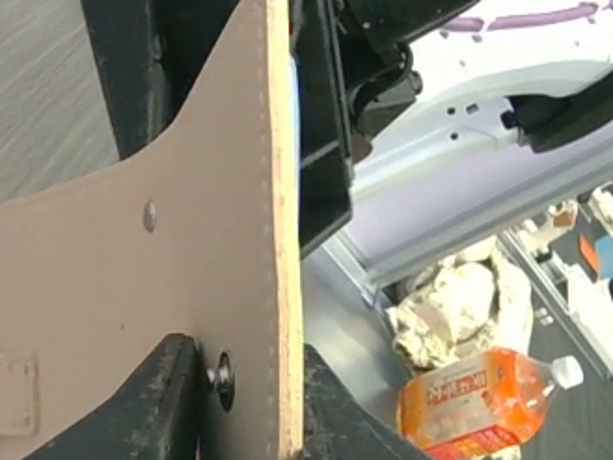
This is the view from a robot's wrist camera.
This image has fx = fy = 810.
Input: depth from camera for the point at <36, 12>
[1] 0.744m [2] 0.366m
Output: 1
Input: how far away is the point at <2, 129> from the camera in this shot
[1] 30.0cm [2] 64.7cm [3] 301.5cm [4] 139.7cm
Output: 2
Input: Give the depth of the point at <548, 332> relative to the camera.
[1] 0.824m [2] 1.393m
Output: 2
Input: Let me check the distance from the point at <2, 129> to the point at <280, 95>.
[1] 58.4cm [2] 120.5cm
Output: 1
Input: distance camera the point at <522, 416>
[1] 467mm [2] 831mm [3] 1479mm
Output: 2
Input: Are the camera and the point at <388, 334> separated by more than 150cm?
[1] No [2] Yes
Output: 1
